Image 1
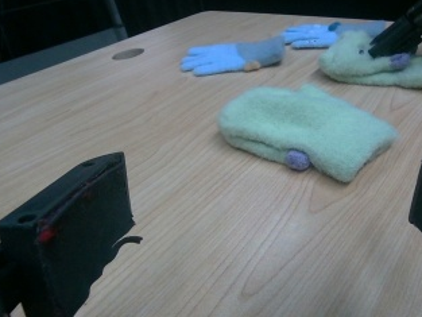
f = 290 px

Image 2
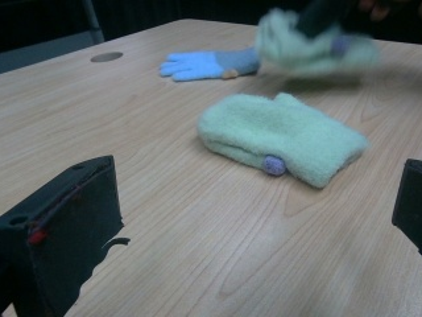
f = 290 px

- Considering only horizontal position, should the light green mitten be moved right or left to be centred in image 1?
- left
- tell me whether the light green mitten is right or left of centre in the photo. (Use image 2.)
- right
